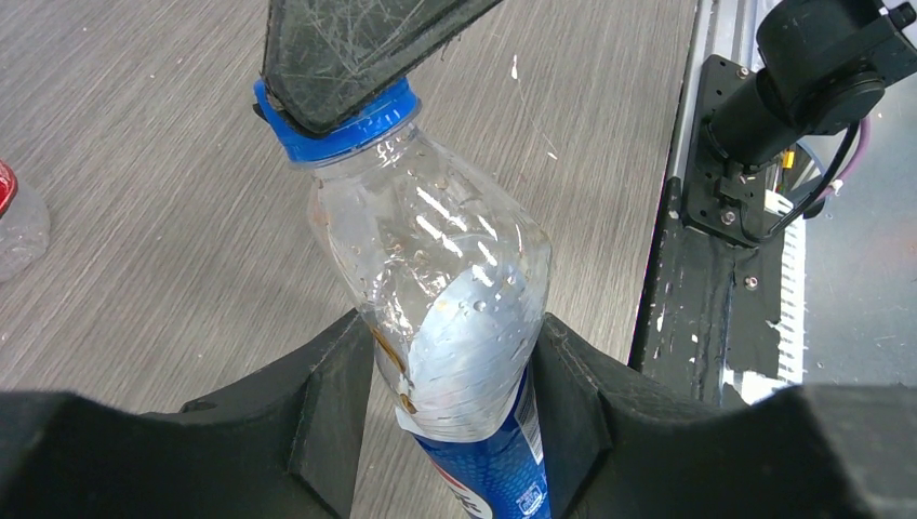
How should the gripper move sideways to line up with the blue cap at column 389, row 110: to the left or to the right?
left

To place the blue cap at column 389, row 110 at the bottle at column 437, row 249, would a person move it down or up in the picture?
down

